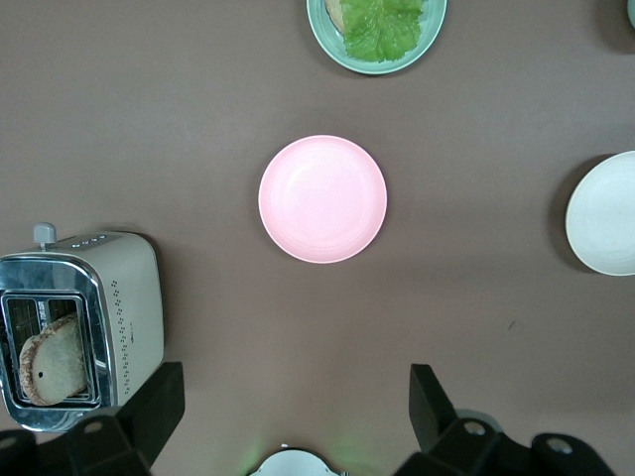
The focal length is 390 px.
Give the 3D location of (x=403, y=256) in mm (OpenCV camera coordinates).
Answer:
(136, 23, 633)

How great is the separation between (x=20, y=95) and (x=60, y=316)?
35.8 centimetres

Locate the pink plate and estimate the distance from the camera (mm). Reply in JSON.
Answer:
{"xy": [322, 199], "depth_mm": 609}

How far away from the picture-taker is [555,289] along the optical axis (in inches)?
25.19

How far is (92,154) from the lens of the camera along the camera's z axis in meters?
0.603

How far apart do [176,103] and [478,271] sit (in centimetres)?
55.3

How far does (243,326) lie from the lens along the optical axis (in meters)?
0.654

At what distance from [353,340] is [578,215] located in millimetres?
412

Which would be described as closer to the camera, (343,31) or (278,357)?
(343,31)

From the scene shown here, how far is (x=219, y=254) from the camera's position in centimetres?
63.2

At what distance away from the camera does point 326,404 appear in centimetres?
67.8

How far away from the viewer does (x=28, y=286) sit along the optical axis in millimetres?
472

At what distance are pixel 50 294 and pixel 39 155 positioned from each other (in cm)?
26.4

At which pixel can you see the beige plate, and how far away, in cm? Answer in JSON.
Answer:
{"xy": [603, 213], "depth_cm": 60.1}

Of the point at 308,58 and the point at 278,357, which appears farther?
the point at 278,357

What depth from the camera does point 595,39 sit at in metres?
0.573

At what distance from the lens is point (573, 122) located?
1.946 feet

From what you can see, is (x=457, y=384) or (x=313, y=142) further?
(x=457, y=384)

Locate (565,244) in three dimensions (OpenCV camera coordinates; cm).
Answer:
(40.1, 0.3, 62.7)
